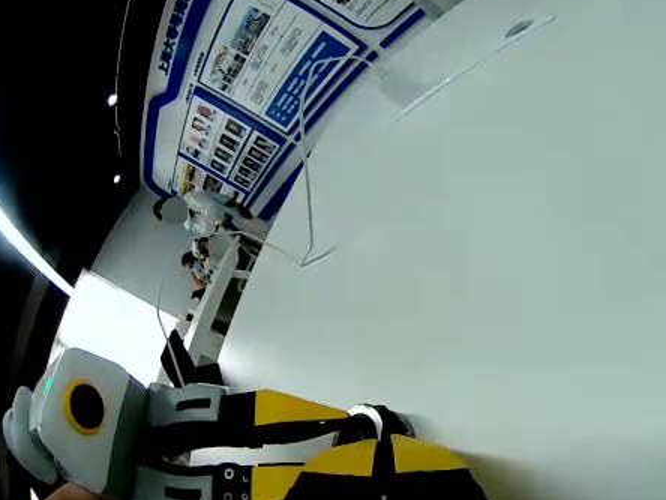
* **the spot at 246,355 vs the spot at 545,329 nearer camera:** The spot at 545,329.
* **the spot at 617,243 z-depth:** 8.4 cm.
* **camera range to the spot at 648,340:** 5.8 cm.
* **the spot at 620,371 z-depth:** 6.3 cm.
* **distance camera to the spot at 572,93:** 14.0 cm.
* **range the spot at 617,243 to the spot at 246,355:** 45.9 cm.
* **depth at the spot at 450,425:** 11.0 cm.
